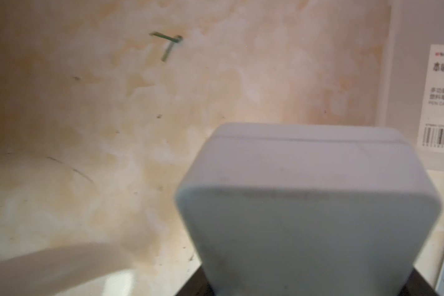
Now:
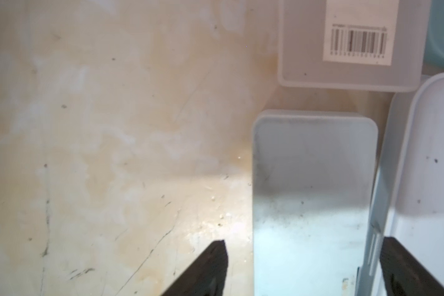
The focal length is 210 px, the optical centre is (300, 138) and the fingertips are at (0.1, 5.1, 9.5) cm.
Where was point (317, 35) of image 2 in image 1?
[412, 130]
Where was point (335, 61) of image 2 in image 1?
[426, 150]
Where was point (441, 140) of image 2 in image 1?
out of view
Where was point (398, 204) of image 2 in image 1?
out of view
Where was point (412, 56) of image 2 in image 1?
out of view
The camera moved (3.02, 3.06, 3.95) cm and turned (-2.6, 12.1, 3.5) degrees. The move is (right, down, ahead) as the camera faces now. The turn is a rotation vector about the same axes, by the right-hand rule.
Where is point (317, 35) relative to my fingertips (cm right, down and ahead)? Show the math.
In image 1: (412, 130)
Lens distortion: small
Corrected for the turn = (412, 130) rotated by (2.6, -12.1, -3.5) degrees = (359, 116)
Shift in y = 116 - 35 = 81 px
Pixels from centre = 116 - 138 = -22 px
Depth = (focal length × move down - pixels from centre × move ahead) / shift = (210 × 3.06 - (-22) × 3.95) / 81 = (642.6 - (-86.9)) / 81 = 729.5 / 81 = 9.0 cm
Right of the camera ≈ 0.7 cm
Down from the camera ≈ -4.1 cm
Offset = (right, down, depth) - fingertips = (0.7, -4.1, 9.0) - (0.1, 5.1, 9.5) = (0.6, -9.2, -0.5) cm
Between the fingers? no
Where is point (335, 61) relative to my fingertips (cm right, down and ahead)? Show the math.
In image 1: (426, 150)
Lens distortion: small
Corrected for the turn = (426, 150) rotated by (2.6, -12.1, -3.5) degrees = (372, 134)
Shift in y = 134 - 61 = 73 px
Pixels from centre = 134 - 138 = -4 px
Depth = (focal length × move down - pixels from centre × move ahead) / shift = (210 × 3.06 - (-4) × 3.95) / 73 = (642.6 - (-15.8)) / 73 = 658.4 / 73 = 9.0 cm
Right of the camera ≈ 1.5 cm
Down from the camera ≈ -3.1 cm
Offset = (right, down, depth) - fingertips = (1.5, -3.1, 9.0) - (0.1, 5.1, 9.5) = (1.4, -8.2, -0.5) cm
Between the fingers? no
